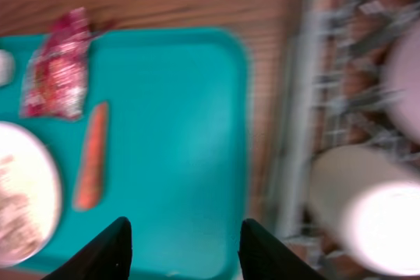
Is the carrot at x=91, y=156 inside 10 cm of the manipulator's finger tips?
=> Nope
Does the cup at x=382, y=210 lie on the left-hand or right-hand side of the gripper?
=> Easy: right.
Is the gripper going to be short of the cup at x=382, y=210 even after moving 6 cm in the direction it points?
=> Nope
